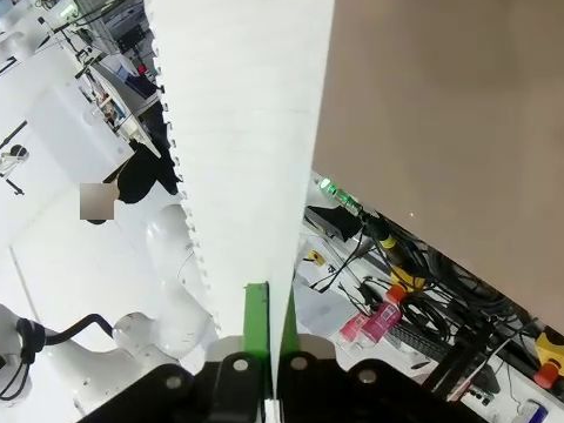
What's the camera depth reading for the spot at pixel (x=129, y=414), in meters?
Answer:
~0.086 m
From where the camera sits, does the spot at pixel (x=368, y=152) lie nearer than the spot at pixel (x=46, y=252)? (yes/no)
Answer:
yes
Is the spot at pixel (x=543, y=149) or is the spot at pixel (x=404, y=98) the farther one from the camera?
Answer:
the spot at pixel (x=404, y=98)
Find which of the spot at pixel (x=490, y=89) and the spot at pixel (x=348, y=243) lies farther from the camera.
Answer:
the spot at pixel (x=348, y=243)
What's the as-the-crow-flies distance from the spot at pixel (x=543, y=149) to the spot at pixel (x=490, y=89), in meters?
Answer:
~0.055 m
Based on this photo, what's the distance between the spot at pixel (x=404, y=98) and the spot at pixel (x=368, y=152), in meters?
Answer:
~0.120 m
